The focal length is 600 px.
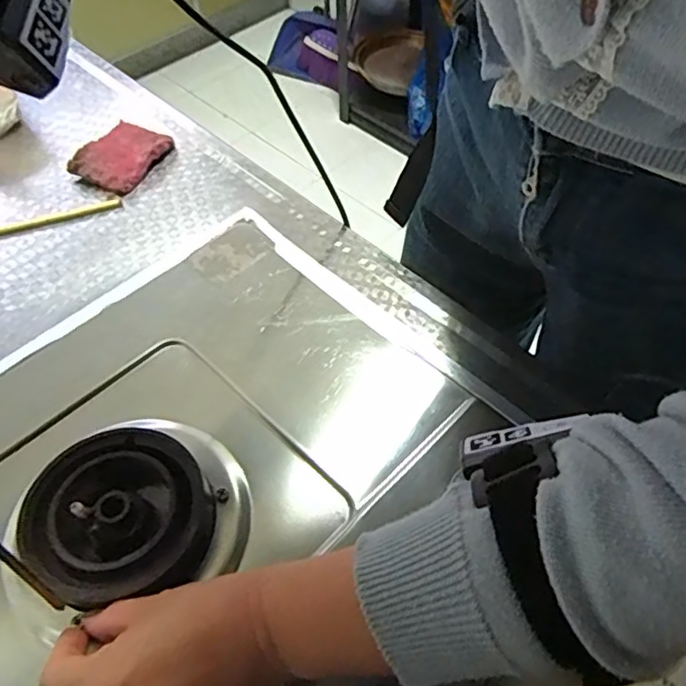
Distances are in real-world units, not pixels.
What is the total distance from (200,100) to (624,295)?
1.97 m

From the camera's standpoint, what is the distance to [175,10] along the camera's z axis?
1.99 m

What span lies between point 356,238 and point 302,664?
1.151ft

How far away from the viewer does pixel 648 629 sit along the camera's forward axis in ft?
0.57

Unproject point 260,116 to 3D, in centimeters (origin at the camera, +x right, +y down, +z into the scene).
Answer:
(-28.2, -78.4, 213.6)

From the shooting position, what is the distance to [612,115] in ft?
0.86

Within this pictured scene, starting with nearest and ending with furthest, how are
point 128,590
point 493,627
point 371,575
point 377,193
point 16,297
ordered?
point 493,627
point 371,575
point 128,590
point 16,297
point 377,193

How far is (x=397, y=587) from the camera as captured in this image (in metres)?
0.23

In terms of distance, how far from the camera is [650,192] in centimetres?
31.6

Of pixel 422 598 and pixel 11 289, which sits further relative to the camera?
pixel 11 289

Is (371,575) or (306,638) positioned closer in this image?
(371,575)

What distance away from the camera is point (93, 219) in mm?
546

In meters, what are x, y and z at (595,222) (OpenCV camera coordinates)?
(0.148, -0.071, 0.345)

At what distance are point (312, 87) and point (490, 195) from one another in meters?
1.89

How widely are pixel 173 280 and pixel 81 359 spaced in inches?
3.62

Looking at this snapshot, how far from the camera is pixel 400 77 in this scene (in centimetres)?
181.9

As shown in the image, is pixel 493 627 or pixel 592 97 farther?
pixel 592 97

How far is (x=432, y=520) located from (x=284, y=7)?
2566mm

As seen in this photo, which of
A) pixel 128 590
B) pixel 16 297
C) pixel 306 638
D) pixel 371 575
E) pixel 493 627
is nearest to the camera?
pixel 493 627

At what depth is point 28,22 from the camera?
25.9 cm

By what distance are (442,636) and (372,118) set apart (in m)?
1.83

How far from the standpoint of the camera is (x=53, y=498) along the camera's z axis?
0.36 m

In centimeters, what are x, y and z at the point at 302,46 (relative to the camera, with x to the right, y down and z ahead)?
(-13.9, -104.2, 216.7)
